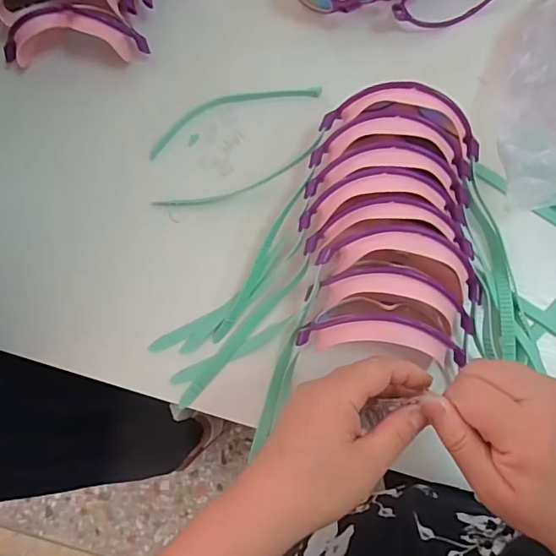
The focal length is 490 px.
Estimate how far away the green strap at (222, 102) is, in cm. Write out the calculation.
Opposite edges: (151, 150), (320, 87)
Actual size ≈ 19.6 cm
Size in pixels = sqrt((320 - 151)^2 + (150 - 87)^2) = 180 px
Distance from the camera = focal length * actual size / size in pixels = 490 * 19.6 / 180 = 53.4 cm
